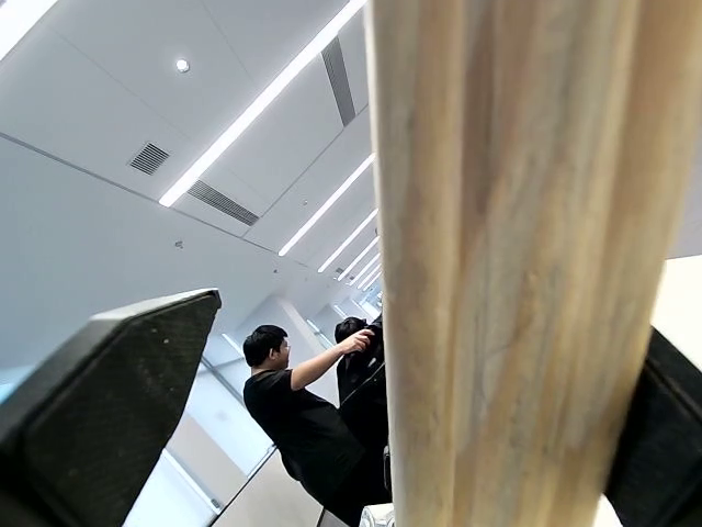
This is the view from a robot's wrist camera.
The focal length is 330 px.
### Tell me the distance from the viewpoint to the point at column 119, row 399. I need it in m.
0.060 meters or so.

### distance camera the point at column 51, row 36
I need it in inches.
Roughly 47.1 inches.

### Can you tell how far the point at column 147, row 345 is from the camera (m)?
Roughly 0.064 meters.

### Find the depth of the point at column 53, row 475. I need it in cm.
4.8 centimeters, roughly.

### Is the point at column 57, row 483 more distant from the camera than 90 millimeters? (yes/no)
no

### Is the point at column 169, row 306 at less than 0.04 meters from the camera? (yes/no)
no

